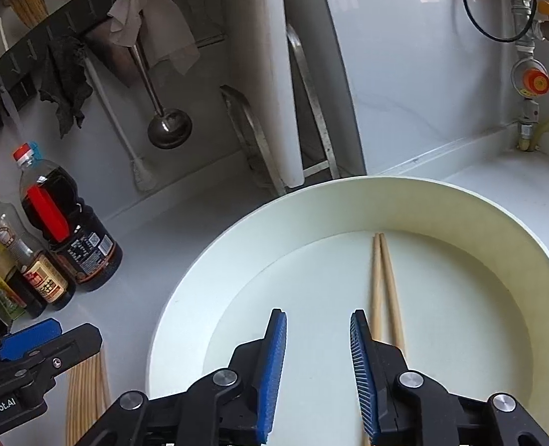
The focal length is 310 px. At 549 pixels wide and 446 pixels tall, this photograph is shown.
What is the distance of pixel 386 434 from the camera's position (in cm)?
5.5

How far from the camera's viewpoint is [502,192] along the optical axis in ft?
1.000

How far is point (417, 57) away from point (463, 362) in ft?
1.014

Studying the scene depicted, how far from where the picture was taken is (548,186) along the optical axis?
28.3 cm

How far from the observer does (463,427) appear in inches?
2.01

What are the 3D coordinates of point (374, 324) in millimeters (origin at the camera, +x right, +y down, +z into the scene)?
(74, 76, 212)

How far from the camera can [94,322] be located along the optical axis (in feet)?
1.256

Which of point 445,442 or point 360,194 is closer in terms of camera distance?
point 445,442

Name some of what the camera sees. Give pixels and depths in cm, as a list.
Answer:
- basin [545, 310]: 13.7 cm
- ladle [169, 127]: 44.0 cm

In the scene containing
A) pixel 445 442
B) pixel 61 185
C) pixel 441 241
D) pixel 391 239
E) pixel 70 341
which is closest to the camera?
pixel 445 442

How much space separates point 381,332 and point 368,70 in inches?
9.88

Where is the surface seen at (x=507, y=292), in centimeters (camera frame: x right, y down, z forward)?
(18.5, 5.3, 18.8)

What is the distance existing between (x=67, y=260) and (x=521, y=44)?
0.727 m

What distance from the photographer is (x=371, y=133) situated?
12.46 inches

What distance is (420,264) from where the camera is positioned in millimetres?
245

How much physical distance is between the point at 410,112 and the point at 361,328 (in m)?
0.302

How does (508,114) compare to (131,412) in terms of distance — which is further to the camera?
(508,114)

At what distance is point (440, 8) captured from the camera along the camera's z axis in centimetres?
25.0
